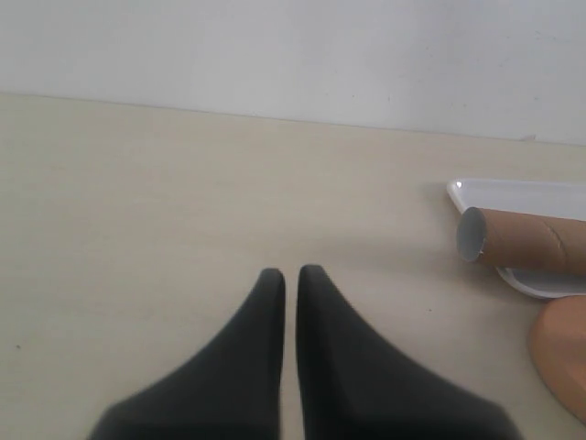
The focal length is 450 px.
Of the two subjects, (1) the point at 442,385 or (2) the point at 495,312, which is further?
(2) the point at 495,312

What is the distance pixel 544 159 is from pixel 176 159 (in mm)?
503

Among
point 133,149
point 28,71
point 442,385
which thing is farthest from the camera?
point 28,71

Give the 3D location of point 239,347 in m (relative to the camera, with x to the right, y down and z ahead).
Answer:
(-0.009, 0.025, 0.076)

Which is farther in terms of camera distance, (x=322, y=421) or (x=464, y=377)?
(x=464, y=377)

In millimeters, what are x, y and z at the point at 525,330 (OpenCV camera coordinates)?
(184, 103, 358)

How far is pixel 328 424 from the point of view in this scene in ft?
0.200

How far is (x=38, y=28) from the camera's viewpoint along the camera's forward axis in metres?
0.636

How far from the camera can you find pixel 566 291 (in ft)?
1.306

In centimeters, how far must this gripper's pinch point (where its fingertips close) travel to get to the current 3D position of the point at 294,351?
21.9

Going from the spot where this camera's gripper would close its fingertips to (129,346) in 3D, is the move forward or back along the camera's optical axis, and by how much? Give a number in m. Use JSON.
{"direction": "forward", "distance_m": 0.199}

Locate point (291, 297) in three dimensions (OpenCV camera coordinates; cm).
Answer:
(0.0, 2.2, 10.3)

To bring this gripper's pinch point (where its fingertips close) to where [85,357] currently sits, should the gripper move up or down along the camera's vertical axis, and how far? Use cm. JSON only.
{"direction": "down", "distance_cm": 7.5}

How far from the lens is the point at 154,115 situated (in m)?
0.666

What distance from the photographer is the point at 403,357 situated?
74mm

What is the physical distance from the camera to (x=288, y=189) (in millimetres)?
514

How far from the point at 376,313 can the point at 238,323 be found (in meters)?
0.295

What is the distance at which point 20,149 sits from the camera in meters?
0.546

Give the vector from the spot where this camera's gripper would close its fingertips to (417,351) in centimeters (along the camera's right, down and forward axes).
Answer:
(9.1, 7.9, 21.3)

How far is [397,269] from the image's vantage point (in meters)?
0.410

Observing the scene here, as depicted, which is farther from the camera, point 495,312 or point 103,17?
point 103,17

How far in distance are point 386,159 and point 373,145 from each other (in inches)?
1.78

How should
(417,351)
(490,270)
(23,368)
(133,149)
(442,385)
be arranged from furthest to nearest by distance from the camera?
1. (133,149)
2. (490,270)
3. (417,351)
4. (23,368)
5. (442,385)

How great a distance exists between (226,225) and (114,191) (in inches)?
5.33

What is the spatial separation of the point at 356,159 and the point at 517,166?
0.218 m

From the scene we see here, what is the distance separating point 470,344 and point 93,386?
0.266 m

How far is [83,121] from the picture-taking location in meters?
0.629
